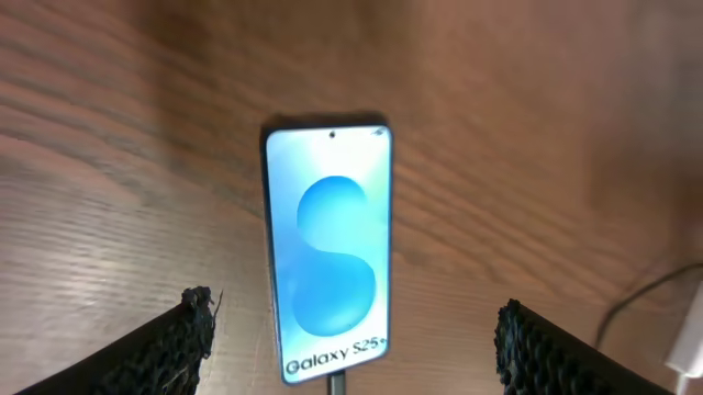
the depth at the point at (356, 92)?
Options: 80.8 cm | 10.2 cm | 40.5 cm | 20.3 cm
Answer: 20.3 cm
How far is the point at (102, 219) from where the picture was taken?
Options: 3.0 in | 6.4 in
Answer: 6.4 in
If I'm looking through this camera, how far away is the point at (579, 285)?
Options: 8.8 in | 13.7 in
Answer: 13.7 in
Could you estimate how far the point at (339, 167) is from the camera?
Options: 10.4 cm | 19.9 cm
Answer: 19.9 cm
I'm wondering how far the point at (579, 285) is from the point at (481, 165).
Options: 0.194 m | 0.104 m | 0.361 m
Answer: 0.194 m
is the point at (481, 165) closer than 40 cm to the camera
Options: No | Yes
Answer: Yes
